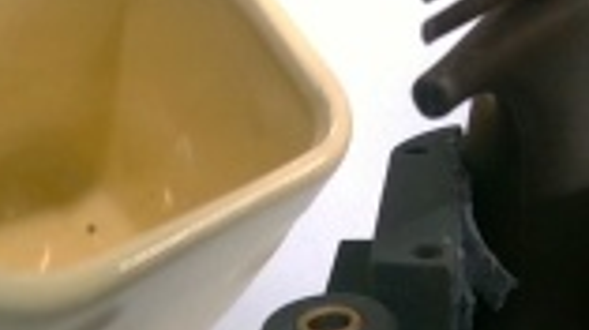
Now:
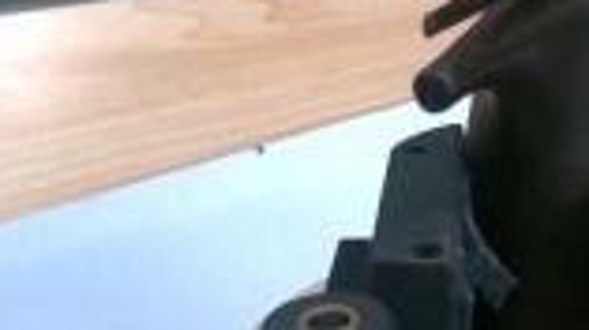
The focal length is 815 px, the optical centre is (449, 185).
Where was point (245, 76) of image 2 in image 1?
out of view
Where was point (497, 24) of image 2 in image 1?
on the gripper
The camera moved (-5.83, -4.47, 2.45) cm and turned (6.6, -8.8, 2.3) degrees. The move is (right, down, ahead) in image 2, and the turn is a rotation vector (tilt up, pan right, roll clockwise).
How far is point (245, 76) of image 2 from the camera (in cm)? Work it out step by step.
Same point in image 1: out of view, so can't triangulate
Estimated depth ≈ 33.0 cm
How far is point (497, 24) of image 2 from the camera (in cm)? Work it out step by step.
Same point in image 1: it moves with the camera, so can't triangulate
Estimated depth ≈ 8.7 cm
